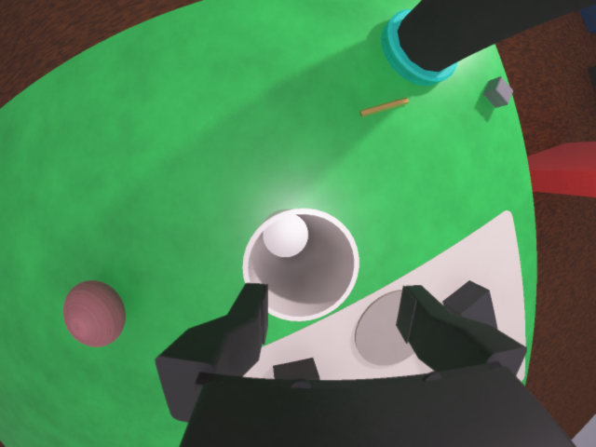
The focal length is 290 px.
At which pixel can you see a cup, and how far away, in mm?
[302,263], 253 mm

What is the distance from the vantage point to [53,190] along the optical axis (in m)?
0.24

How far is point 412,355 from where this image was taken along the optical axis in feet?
1.05

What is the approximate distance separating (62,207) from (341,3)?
37.1cm

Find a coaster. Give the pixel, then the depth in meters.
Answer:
(382, 332), 0.303 meters

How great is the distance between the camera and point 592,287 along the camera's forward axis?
1476mm

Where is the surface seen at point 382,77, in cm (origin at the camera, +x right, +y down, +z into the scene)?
(8.7, -15.1, 26.8)

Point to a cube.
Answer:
[498,92]

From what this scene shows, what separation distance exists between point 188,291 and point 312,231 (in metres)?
0.14

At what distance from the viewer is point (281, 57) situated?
0.829 ft

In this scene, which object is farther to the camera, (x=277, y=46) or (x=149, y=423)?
(x=149, y=423)

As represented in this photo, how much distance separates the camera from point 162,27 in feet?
0.76

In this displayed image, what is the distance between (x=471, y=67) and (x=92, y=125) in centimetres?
43.6

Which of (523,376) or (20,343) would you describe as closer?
(20,343)

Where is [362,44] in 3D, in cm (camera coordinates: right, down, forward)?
(6.8, -18.7, 26.0)

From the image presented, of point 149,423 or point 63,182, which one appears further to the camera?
point 149,423

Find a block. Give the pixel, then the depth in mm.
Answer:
(472, 304), 277 mm

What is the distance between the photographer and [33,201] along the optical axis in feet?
0.77

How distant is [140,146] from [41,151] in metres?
0.13

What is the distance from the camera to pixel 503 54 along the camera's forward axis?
1.09m

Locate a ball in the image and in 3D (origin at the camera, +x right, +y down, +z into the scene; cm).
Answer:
(94, 313), at (-17.9, 7.9, 20.5)

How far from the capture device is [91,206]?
24.7cm
